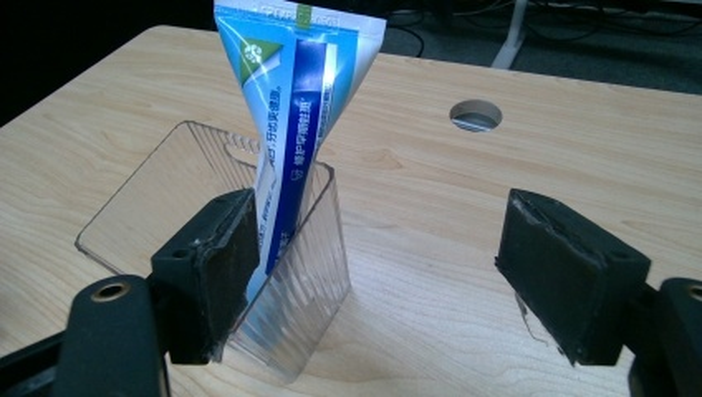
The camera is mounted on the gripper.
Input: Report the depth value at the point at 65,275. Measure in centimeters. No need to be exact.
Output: 30 cm
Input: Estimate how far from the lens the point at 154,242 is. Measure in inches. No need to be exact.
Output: 9 in
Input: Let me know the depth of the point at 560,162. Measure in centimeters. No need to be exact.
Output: 30 cm
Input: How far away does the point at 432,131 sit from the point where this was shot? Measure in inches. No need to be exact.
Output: 14 in
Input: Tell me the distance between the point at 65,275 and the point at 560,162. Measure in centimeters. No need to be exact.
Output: 43 cm
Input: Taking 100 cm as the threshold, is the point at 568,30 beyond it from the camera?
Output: yep
